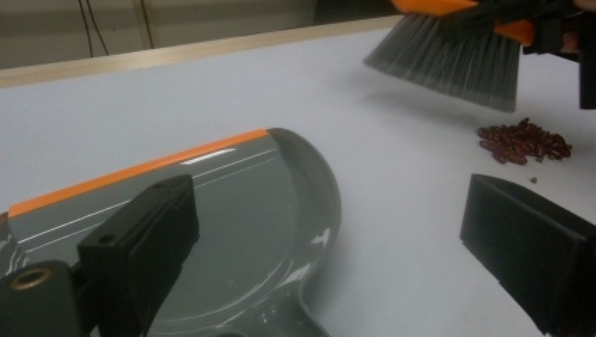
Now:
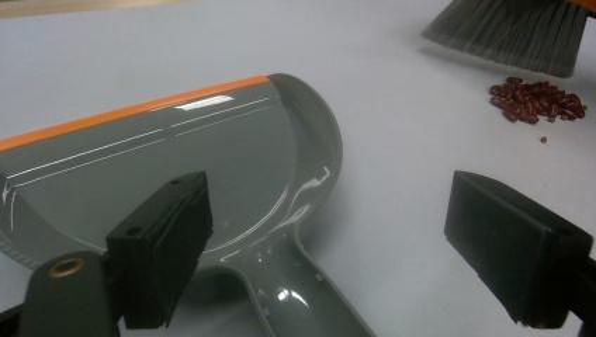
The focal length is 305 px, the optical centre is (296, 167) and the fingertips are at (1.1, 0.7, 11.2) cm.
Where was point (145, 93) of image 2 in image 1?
[152, 150]
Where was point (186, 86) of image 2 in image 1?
[190, 143]
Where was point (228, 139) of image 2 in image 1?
[232, 194]
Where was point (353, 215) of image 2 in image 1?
[354, 269]
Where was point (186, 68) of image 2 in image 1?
[190, 124]
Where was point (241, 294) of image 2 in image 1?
out of view
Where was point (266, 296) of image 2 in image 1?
out of view
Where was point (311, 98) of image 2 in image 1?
[308, 151]
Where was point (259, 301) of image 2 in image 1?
out of view
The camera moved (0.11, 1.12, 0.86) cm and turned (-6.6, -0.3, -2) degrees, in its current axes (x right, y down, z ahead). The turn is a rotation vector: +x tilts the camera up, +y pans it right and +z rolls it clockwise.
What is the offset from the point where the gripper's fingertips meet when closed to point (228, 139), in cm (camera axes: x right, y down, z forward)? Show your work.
In image 1: (232, 194)
Lens distortion: small
With the camera's turn undone = (232, 194) rotated by (6.6, 0.3, 2) degrees = (234, 157)
Shift in y = 157 - 139 = 18 px
Pixels from centre = 157 - 167 = -10 px
Depth = (focal length * move down - pixels from centre * move ahead) / shift = (305 * 1.12 - (-10) * 0.86) / 18 = (341.6 - (-8.6)) / 18 = 350.2 / 18 = 19.5 cm
Right of the camera = (x - centre x) * depth / focal length = (228 - 296) * 19.5 / 305 = -4.3 cm
Down from the camera = (y - centre y) * depth / focal length = (139 - 167) * 19.5 / 305 = -1.8 cm
From the fingertips = (right, down, depth) - fingertips = (-4.3, -1.8, 19.5) - (1.1, 0.7, 11.2) = (-5.4, -2.5, 8.3) cm
If I closed now, would that point be between the fingertips? no
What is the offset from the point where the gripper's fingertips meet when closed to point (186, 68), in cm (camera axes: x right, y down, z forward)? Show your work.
In image 1: (190, 124)
Lens distortion: small
With the camera's turn undone = (190, 124) rotated by (6.6, 0.3, 2) degrees = (191, 84)
Shift in y = 84 - 68 = 16 px
Pixels from centre = 84 - 167 = -83 px
Depth = (focal length * move down - pixels from centre * move ahead) / shift = (305 * 1.12 - (-83) * 0.86) / 16 = (341.6 - (-71.38)) / 16 = 412.98 / 16 = 25.8 cm
Right of the camera ~ -9.4 cm
Down from the camera ~ -8.5 cm
From the fingertips = (right, down, depth) - fingertips = (-9.4, -8.5, 25.8) - (1.1, 0.7, 11.2) = (-10.5, -9.2, 14.6) cm
If I closed now, would that point be between the fingertips? no
